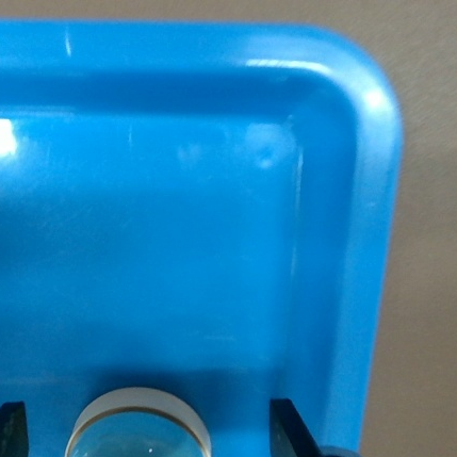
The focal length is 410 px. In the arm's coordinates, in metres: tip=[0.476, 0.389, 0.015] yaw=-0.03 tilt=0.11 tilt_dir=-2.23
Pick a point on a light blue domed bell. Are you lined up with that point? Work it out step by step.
Light blue domed bell: at (140, 453)
Where the gripper would land: (149, 397)
Offset right in the picture ~ -0.002 m
Offset up in the picture ~ -0.012 m
Picture right, in the arm's axes = (cos(yaw), sin(yaw)) = (cos(-0.03), sin(-0.03)) = (1.000, -0.030)
Picture up, in the arm's axes = (-sin(yaw), cos(yaw)) = (0.030, 1.000)
Move = offset right * picture right + offset up * picture up = -0.002 * (1.000, -0.030) + (-0.012) * (0.030, 1.000) = (-0.002, -0.012) m
New position = tip + move = (0.476, 0.389) + (-0.002, -0.012) = (0.474, 0.377) m
Length of the move = sqrt((-0.002)**2 + (-0.012)**2) = 0.012 m
Lined up (within 0.02 m)? 0.012 < 0.02, so yes
